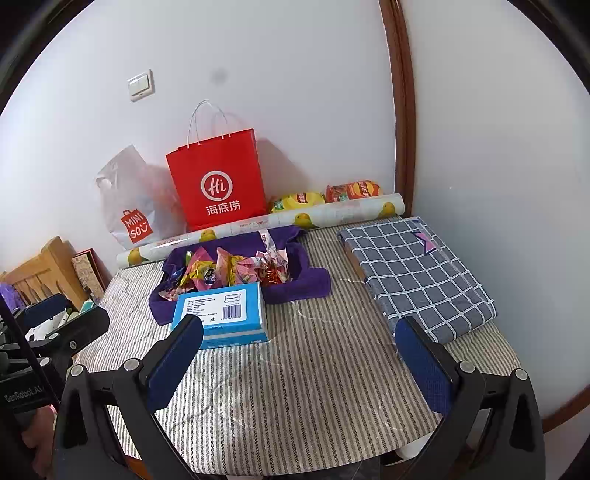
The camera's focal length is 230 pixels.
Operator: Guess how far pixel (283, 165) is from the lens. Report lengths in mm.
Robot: 661 mm.
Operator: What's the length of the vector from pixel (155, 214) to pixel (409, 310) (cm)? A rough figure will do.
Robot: 63 cm.
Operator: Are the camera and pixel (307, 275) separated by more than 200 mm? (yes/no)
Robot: Yes.
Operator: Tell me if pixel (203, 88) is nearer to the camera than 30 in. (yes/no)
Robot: Yes.
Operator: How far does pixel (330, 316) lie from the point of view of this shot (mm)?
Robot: 376 mm.
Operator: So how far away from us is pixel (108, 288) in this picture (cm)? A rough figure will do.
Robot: 49 cm.
